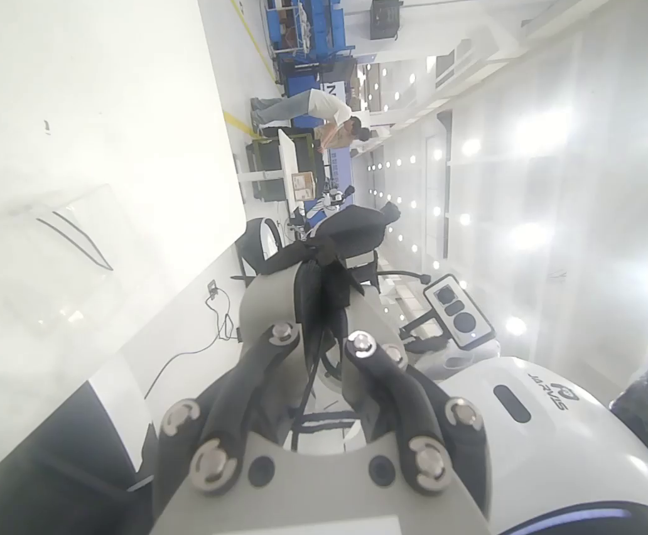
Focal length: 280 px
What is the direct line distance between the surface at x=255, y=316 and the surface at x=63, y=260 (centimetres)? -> About 23.5 cm.
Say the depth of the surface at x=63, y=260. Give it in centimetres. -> 24.4 cm, roughly.
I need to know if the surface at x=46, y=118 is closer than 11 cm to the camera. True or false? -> false
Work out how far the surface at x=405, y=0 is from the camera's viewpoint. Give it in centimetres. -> Roughly 468.0 cm.
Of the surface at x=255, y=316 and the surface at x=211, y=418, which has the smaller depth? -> The surface at x=211, y=418 is nearer.
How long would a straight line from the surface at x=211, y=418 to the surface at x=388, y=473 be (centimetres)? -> Straight line: 4.4 cm.
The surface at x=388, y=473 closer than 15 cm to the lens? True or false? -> true
